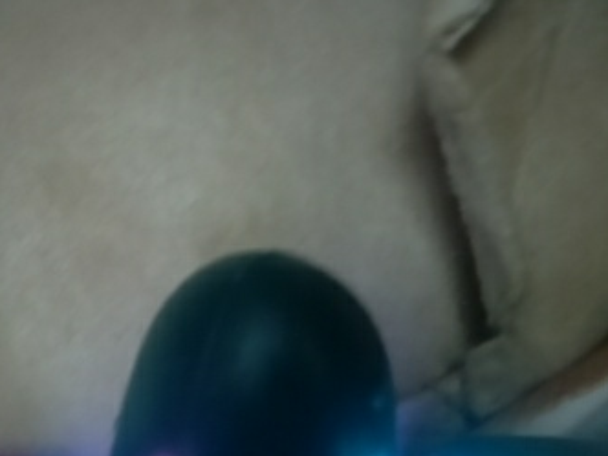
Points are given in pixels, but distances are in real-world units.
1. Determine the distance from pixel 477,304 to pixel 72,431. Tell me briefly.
roughly 0.046 metres
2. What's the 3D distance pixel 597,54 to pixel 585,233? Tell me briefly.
Approximately 0.020 metres.
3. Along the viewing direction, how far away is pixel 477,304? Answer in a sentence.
Pixel 477,304 sits about 0.069 metres away.
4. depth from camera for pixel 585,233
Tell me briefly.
Estimated at 0.068 metres.
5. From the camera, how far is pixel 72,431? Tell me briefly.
0.060 metres, roughly.
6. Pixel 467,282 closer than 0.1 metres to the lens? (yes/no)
Yes.
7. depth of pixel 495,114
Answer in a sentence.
I'd say 0.066 metres.
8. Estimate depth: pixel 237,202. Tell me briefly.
Estimated at 0.067 metres.
